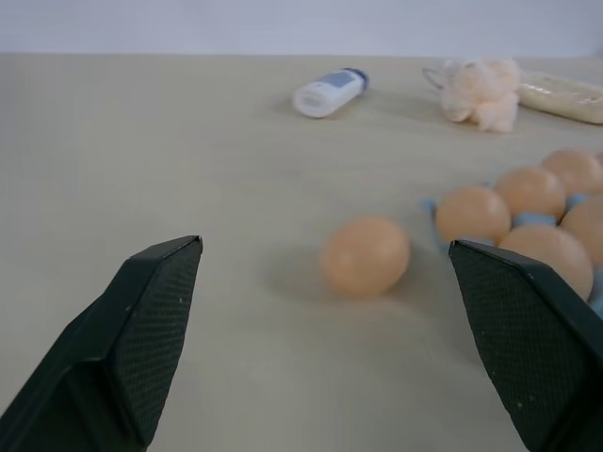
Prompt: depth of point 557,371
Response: 6.1 centimeters

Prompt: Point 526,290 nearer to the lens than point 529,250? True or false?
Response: True

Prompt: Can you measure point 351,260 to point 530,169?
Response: 12.5 centimeters

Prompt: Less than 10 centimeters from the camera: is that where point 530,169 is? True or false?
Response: False

